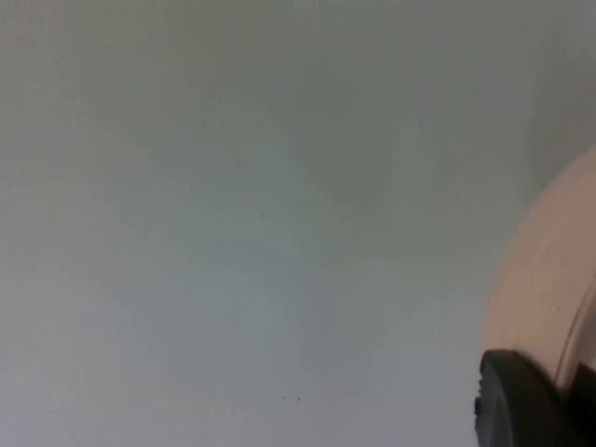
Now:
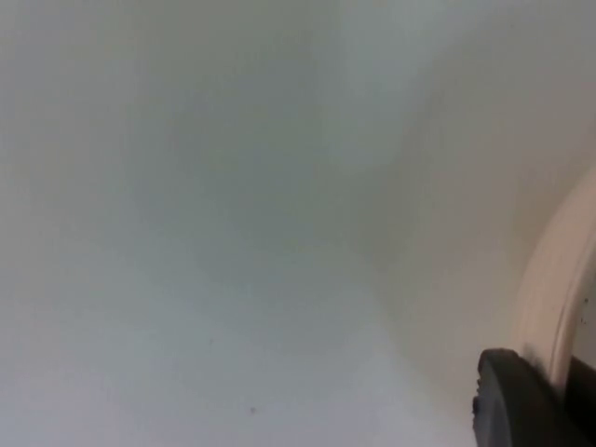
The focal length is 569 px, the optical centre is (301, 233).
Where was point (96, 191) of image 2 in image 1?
[160, 52]
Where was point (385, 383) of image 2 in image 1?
[347, 203]
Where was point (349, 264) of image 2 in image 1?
[330, 119]
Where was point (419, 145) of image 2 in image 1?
[382, 40]
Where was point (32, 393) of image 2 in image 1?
[102, 194]
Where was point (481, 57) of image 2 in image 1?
out of view
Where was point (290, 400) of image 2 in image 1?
[282, 211]
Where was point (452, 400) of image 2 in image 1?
[390, 217]
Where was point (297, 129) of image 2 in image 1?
[302, 21]
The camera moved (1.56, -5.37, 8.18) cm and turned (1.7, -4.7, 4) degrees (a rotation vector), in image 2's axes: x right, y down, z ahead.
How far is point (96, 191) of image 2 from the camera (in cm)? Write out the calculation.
In image 1: (160, 52)
Lens distortion: small
With the camera's turn undone = (160, 52) rotated by (-1.7, 4.7, -4) degrees = (198, 82)
Disparity in y = 82 − 191 = -109 px
Pixels from centre = 82 − 233 = -151 px
Depth = (focal length × move down − pixels from centre × move ahead) ÷ disparity = (569 × (-5.37) − (-151) × 8.18) ÷ (-109) = (-3055.53 − (-1235.18)) ÷ (-109) = -1820.35 ÷ (-109) = 16.7 cm
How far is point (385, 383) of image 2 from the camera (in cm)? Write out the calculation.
In image 1: (347, 203)
Lens distortion: small
With the camera's turn undone = (347, 203) rotated by (-1.7, 4.7, -4) degrees = (393, 215)
Disparity in y = 215 − 383 = -168 px
Pixels from centre = 215 − 233 = -18 px
Depth = (focal length × move down − pixels from centre × move ahead) ÷ disparity = (569 × (-5.37) − (-18) × 8.18) ÷ (-168) = (-3055.53 − (-147.24)) ÷ (-168) = -2908.29 ÷ (-168) = 17.3 cm
